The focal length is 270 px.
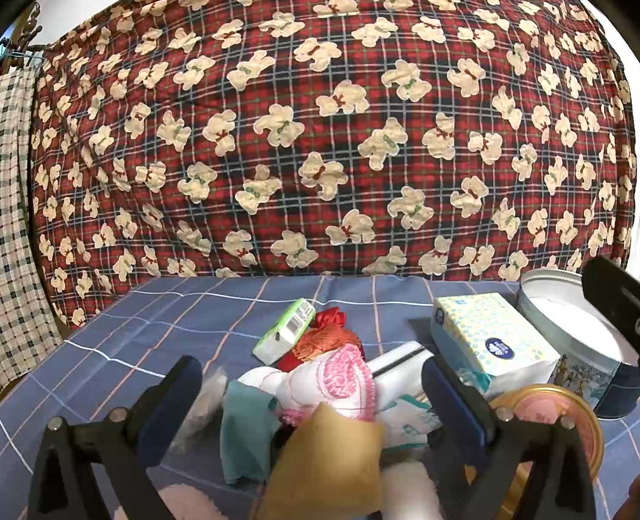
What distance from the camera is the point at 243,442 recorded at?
0.412ft

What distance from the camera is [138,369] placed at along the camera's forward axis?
22.4 cm

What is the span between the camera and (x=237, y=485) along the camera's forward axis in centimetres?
12.1

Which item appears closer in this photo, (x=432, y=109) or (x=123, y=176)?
(x=432, y=109)

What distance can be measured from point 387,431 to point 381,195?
338 millimetres

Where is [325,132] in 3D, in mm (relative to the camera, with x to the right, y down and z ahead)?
(10, -189, 359)

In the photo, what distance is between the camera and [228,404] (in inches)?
5.50

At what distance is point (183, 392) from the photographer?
3.11 inches

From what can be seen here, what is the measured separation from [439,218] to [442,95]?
206mm

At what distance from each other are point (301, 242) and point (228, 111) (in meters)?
0.252

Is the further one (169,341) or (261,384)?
(169,341)

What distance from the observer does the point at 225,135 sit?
14.49 inches

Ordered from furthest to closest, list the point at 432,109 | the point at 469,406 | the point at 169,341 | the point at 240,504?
1. the point at 432,109
2. the point at 169,341
3. the point at 240,504
4. the point at 469,406

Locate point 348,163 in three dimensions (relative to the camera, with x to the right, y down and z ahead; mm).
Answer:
(43, -145, 377)

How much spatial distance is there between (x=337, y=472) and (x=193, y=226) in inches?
17.77

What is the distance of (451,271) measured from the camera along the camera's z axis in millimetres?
447

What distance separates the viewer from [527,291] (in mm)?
313

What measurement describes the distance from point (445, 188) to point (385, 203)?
10.7cm

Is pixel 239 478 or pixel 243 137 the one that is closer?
pixel 239 478

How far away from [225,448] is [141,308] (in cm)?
33.3

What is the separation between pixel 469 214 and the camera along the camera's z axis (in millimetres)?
397

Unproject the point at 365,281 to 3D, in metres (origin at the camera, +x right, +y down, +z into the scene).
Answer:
(0.075, 0.035, 0.429)

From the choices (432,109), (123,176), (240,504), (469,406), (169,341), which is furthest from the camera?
(123,176)
